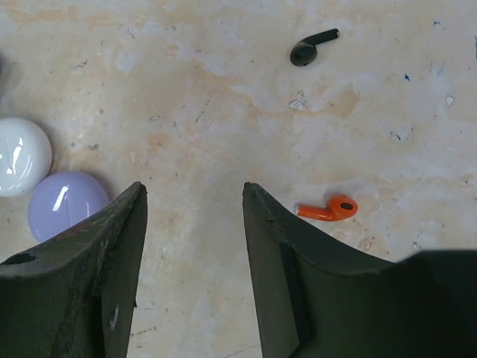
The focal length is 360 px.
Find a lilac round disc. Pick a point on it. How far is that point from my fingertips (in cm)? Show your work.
Where the fingertips would meet: at (197, 189), depth ≈ 14.9 cm
Lilac round disc: at (69, 196), depth ≈ 20.6 cm
Ahead = object depth - fingertip depth = 20.6 - 14.9 = 5.7 cm
Right of the fingertips ≈ -7.5 cm
Down from the fingertips ≈ 1.2 cm
Total distance = √(ahead² + right² + down²) = √(5.7² + (-7.5)² + 1.2²) = 9.5 cm
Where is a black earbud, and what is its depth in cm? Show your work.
Position in the image: (303, 54)
Edges: (292, 63), (329, 30)
Apparent size = √((329 - 292)² + (63 - 30)²) = 50 px
True size ≈ 3.0 cm
Distance from the camera = focal length × true size / apparent size = 360 × 3.0 / 50 = 21.6 cm
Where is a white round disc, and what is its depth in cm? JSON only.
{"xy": [11, 151], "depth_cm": 21.1}
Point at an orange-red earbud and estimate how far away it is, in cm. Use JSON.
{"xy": [341, 206], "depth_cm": 19.6}
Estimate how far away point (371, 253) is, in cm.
20.0
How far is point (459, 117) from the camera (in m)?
0.198
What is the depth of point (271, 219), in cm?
10.1
